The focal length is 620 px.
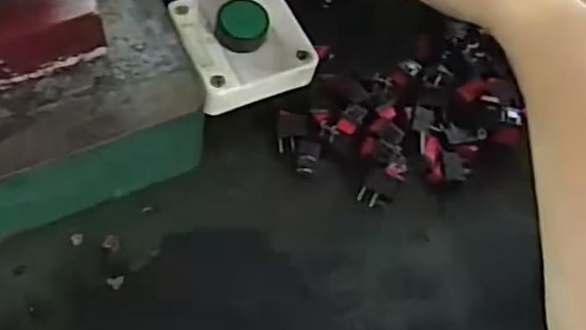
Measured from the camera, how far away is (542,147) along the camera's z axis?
1.095ft

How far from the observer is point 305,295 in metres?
0.341

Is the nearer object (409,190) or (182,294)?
(182,294)

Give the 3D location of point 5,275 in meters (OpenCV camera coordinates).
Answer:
(-0.151, 0.058, 0.319)

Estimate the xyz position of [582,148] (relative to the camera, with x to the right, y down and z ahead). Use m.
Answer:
(0.133, -0.009, 0.315)

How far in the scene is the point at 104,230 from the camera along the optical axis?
33.7 cm

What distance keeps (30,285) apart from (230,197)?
115 mm

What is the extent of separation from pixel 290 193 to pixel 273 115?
48 millimetres

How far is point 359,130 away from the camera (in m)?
0.371

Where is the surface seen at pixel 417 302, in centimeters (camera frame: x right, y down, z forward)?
(6.3, 7.1, 35.3)

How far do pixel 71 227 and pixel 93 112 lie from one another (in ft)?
0.245

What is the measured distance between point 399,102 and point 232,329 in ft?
0.531

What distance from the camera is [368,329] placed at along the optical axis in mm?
341

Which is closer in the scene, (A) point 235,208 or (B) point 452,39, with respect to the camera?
(A) point 235,208

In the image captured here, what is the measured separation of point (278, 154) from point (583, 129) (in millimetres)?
152

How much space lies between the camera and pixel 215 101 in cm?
32.2

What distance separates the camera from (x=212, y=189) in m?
0.354

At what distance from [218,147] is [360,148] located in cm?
8.1

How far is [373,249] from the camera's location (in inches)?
14.19

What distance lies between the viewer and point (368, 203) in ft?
1.192
